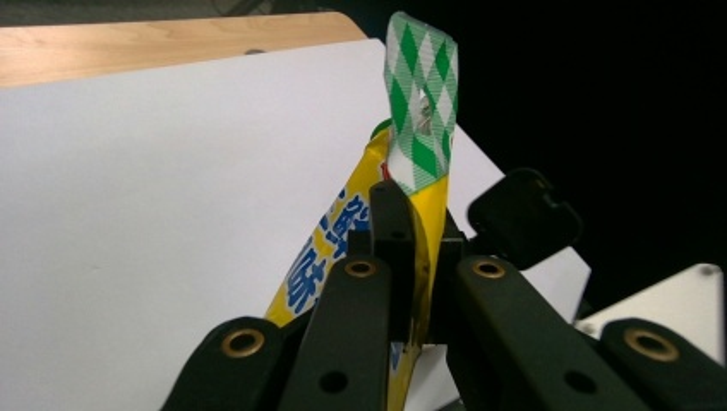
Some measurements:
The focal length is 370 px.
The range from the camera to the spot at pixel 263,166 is 364 millimeters.
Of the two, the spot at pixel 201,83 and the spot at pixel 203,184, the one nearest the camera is the spot at pixel 203,184.
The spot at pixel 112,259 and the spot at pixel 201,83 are 207 millimeters apart.
